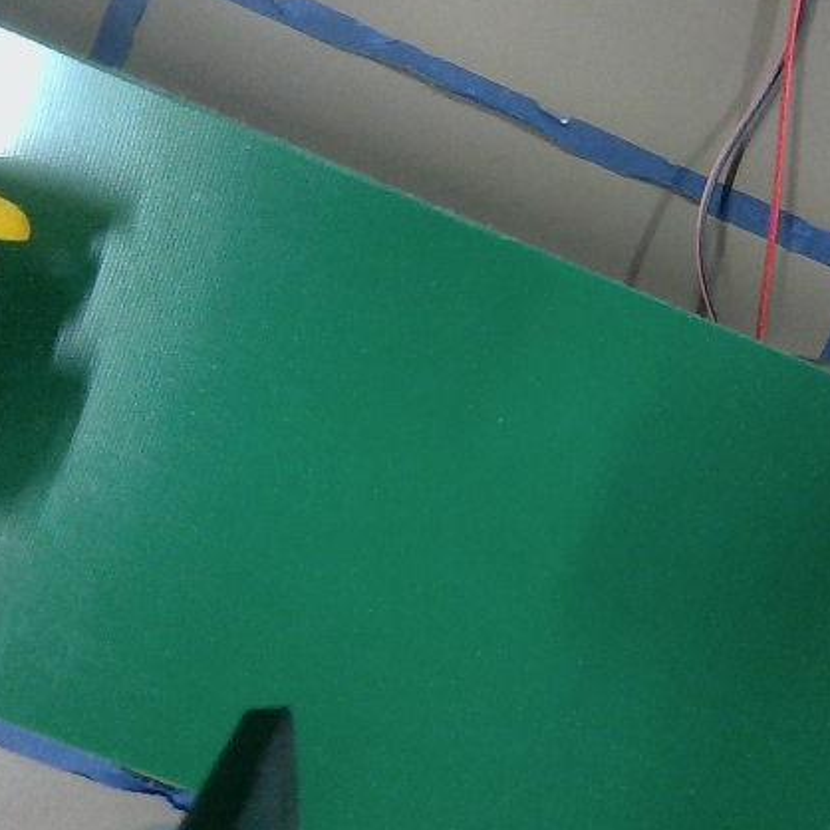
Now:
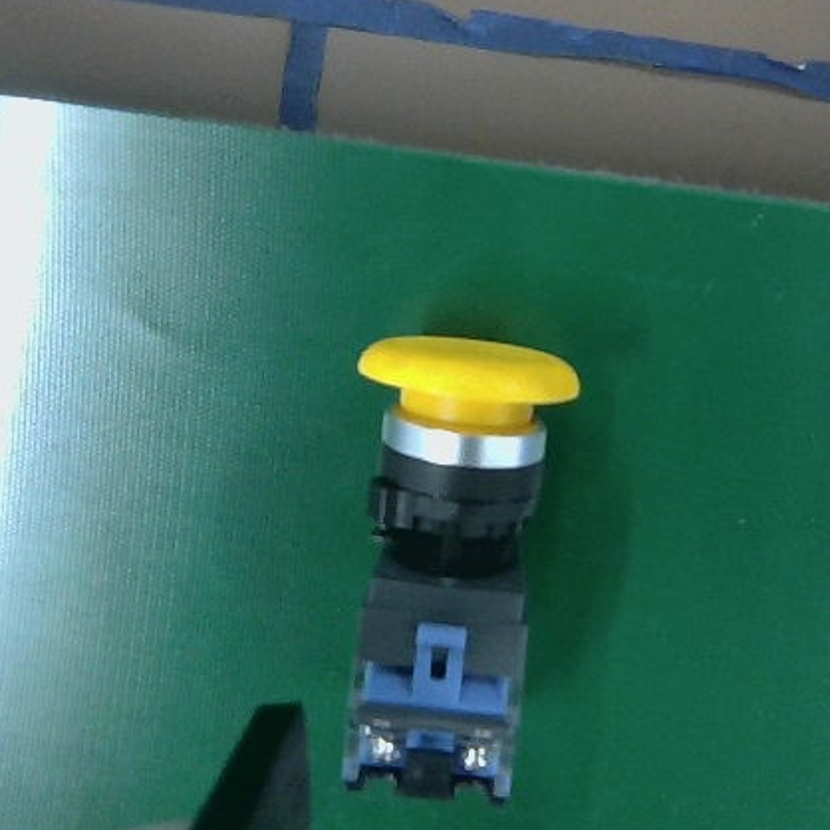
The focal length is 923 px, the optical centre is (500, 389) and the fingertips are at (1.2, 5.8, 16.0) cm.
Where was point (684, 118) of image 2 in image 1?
[452, 137]
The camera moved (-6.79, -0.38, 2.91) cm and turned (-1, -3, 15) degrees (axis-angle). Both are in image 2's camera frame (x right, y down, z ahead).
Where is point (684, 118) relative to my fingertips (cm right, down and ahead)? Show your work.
Same point in image 1: (452, 137)
Lens distortion: small
Without the rotation = (452, 137) rotated by (1, 3, -15) degrees = (434, 135)
Shift in x = 434 - 684 = -250 px
Pixels from centre = 434 - 500 = -66 px
Depth = (focal length * move right - pixels from centre * move ahead) / shift = (923 * (-6.79) - (-66) * 2.91) / (-250) = (-6267.17 - (-192.06)) / (-250) = -6075.11 / (-250) = 24.3 cm
Right of the camera = (x - centre x) * depth / focal length = (684 - 500) * 24.3 / 923 = 4.8 cm
Down from the camera = (y - centre y) * depth / focal length = (118 - 389) * 24.3 / 923 = -7.1 cm
Offset = (right, down, depth) - fingertips = (4.8, -7.1, 24.3) - (1.2, 5.8, 16.0) = (3.6, -12.9, 8.3) cm
Between the fingers? no
